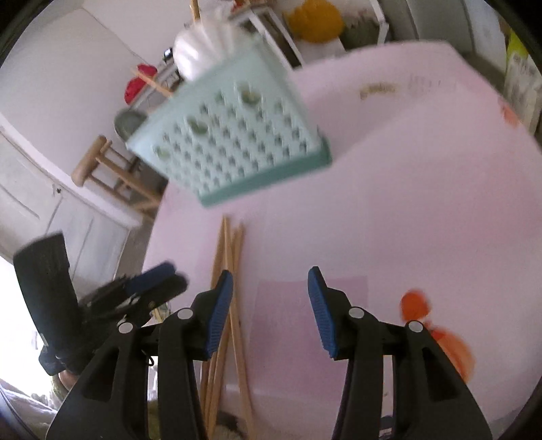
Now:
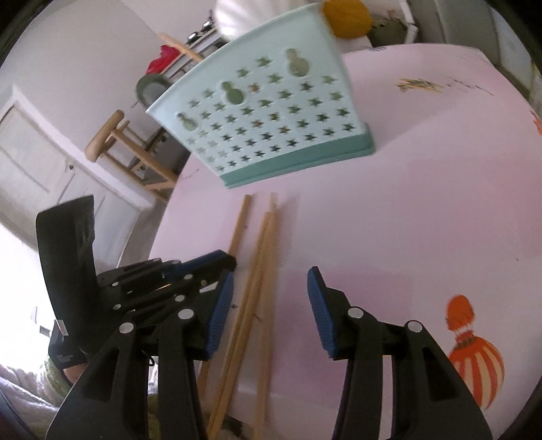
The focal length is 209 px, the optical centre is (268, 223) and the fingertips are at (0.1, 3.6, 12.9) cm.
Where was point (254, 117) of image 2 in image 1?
[219, 145]
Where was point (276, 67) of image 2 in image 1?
[232, 101]
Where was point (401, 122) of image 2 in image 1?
[359, 131]
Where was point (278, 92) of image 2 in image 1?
[236, 122]
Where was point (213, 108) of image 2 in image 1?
[183, 140]
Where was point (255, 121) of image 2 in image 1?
[220, 148]
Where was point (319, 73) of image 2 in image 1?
[270, 102]
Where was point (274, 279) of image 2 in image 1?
[248, 288]
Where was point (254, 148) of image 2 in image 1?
[223, 171]
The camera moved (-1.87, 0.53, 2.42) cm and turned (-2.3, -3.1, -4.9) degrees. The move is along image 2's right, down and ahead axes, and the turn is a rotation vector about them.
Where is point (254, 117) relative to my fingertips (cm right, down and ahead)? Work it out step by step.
Same point in image 1: (219, 145)
Lens distortion: too large to triangulate
Estimated depth ≈ 16.3 cm
Right of the camera ≈ -1.2 cm
Down from the camera ≈ -9.2 cm
Offset = (right, down, depth) - fingertips = (-1.2, -9.2, 16.3) - (0.1, 3.6, 12.9) = (-1.3, -12.8, 3.4) cm
Would the fingertips close on that exact spot? no
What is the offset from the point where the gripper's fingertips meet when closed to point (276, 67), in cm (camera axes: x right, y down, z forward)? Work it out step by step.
Same point in image 1: (232, 101)
Lens distortion: too large to triangulate
Estimated depth ≈ 11.8 cm
Right of the camera ≈ 0.6 cm
Down from the camera ≈ -11.2 cm
Offset = (right, down, depth) - fingertips = (0.6, -11.2, 11.8) - (0.1, 3.6, 12.9) = (0.5, -14.8, -1.1) cm
Would the fingertips close on that exact spot? no
